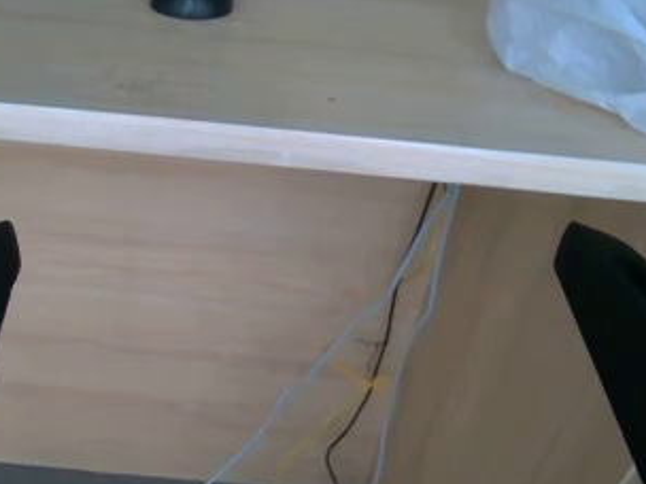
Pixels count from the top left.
Is the separation between point column 298, row 60 and the camera under 0.69 meters?
A. No
B. Yes
B
Has point column 122, row 196 got more than 1 meter of space between it and the camera?
A. Yes
B. No
B
Between point column 43, row 325 and point column 598, row 444, what's closest to the camera?
A. point column 598, row 444
B. point column 43, row 325
A
What distance separates point column 260, row 470 from the camera?
A. 1.772 meters
B. 0.773 meters
C. 1.170 meters
C
Which sits in front relative to the camera, point column 173, row 389 or point column 568, row 442?
A. point column 568, row 442
B. point column 173, row 389
A
